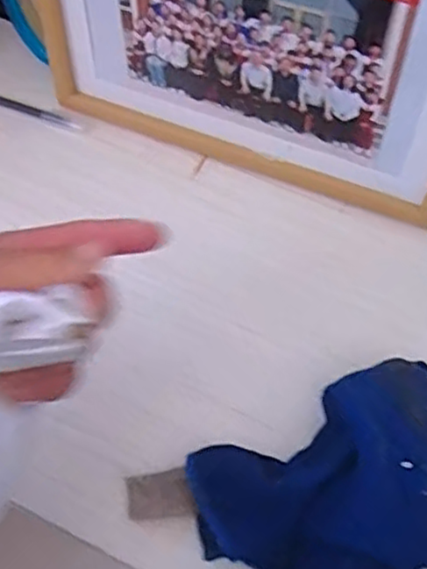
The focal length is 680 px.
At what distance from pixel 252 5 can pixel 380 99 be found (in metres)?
0.101

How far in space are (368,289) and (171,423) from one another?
169mm

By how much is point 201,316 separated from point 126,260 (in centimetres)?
6.5

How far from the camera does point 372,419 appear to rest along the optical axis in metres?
0.388

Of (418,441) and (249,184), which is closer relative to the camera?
(418,441)

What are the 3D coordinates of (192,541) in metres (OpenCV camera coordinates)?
(-0.012, 0.155, 0.423)

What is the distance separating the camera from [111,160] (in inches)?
20.63

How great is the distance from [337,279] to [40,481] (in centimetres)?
24.0

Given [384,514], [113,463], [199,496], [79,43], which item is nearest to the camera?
[384,514]

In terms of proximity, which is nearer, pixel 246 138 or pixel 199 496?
pixel 199 496

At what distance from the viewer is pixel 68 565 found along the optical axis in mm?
1201

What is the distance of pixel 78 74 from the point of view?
0.529 m

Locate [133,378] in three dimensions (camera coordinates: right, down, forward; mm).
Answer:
(-53, 63, 474)

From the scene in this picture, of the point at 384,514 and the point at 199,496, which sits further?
the point at 199,496

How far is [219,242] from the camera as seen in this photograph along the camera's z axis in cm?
50.2

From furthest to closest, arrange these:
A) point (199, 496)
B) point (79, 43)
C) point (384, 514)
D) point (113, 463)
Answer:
point (79, 43)
point (113, 463)
point (199, 496)
point (384, 514)

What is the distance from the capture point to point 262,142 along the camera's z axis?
1.680 ft

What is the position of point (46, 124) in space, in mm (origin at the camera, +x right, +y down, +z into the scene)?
(-131, -127, 546)

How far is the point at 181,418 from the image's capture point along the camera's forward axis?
0.471m

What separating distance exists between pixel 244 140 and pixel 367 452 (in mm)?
254

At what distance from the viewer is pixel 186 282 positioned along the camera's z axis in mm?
493

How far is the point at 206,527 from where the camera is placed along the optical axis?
1.336 ft

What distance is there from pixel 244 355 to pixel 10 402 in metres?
0.212
